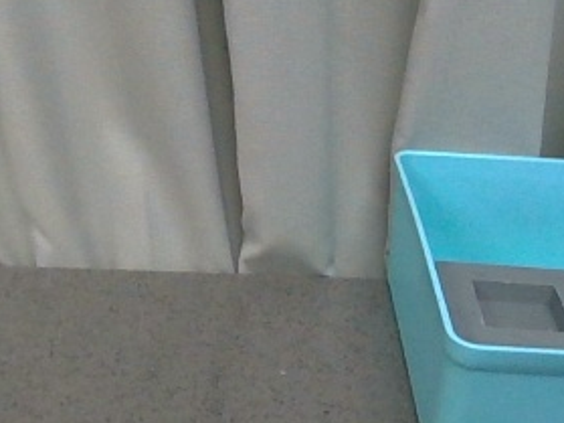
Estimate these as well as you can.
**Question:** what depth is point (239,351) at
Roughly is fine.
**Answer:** 56 cm.

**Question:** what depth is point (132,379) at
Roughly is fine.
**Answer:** 52 cm.

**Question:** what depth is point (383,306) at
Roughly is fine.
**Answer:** 62 cm.

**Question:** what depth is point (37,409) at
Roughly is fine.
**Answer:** 49 cm.

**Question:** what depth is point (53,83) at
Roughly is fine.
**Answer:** 58 cm.

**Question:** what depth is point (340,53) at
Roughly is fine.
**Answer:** 58 cm.

